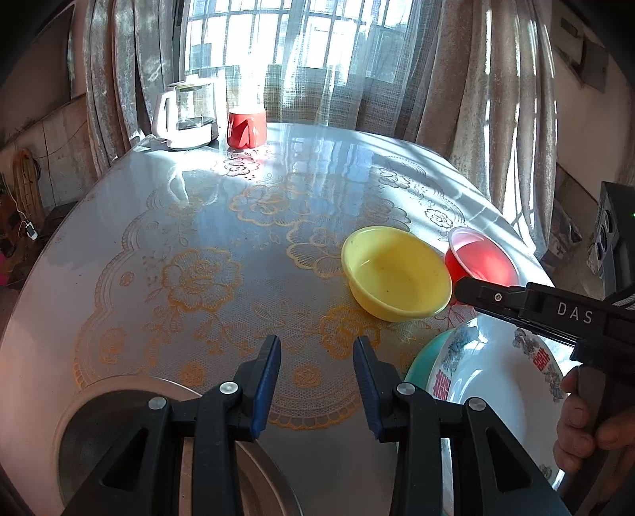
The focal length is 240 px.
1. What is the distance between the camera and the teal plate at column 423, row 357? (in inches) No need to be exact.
approx. 8 inches
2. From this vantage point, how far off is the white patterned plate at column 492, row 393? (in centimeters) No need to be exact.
approx. 16 centimeters
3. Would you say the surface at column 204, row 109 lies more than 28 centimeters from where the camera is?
yes
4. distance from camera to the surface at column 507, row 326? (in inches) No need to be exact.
approx. 7 inches
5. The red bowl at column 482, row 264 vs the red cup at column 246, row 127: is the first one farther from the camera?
no
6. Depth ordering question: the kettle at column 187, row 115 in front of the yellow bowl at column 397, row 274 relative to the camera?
no
